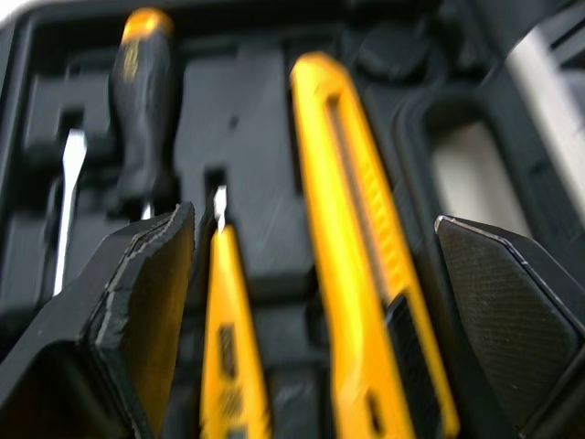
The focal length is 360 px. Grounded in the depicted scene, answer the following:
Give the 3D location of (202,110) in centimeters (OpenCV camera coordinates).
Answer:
(-3.2, -3.8, 12.7)

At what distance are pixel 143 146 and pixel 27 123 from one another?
47 mm

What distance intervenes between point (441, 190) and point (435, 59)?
0.191 feet

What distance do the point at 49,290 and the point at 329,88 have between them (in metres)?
0.111

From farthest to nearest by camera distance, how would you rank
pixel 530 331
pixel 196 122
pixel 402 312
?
pixel 196 122
pixel 402 312
pixel 530 331

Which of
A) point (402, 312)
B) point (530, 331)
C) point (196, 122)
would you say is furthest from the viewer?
point (196, 122)

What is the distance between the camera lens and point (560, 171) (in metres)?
0.107

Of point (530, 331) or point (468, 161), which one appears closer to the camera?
point (530, 331)

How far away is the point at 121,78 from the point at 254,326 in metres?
0.098

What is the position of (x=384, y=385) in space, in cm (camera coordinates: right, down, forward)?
(2.3, 4.2, 9.0)

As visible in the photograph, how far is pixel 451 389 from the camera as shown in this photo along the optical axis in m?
0.093

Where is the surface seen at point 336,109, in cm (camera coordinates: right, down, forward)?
(1.5, -3.8, 12.5)

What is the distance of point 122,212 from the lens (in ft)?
0.379

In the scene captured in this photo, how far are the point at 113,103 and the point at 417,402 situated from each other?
0.439 feet

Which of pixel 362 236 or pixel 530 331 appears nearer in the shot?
pixel 530 331

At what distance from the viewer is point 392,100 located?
12.6cm

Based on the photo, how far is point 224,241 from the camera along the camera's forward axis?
10.9 cm

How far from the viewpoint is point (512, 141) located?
115mm

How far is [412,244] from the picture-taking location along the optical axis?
0.354 ft

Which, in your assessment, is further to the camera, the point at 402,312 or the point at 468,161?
the point at 468,161

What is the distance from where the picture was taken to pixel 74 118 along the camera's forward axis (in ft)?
0.414

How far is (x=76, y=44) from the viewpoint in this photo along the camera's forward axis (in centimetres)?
14.4

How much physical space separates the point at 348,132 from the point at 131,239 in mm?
79
